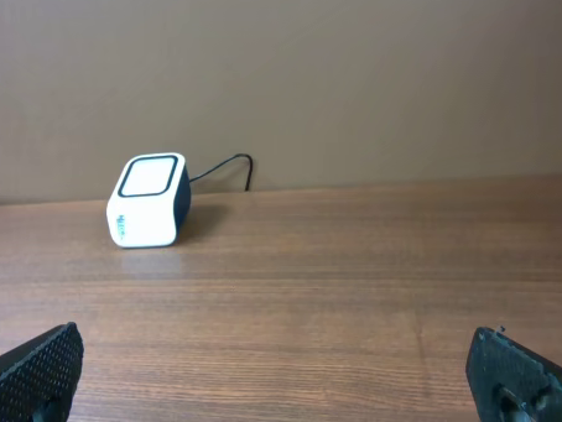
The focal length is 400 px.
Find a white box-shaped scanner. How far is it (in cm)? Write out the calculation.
Pixel: (150, 197)
Endpoints: (109, 200), (190, 200)
Apparent size = 190 − 109 = 81 px
Real size ≈ 10.4 cm
Depth = focal length × real size / apparent size = 400 × 10.4 / 81 = 51.4 cm
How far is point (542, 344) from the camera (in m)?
0.310
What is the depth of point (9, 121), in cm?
64.5
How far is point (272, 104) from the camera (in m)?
0.582
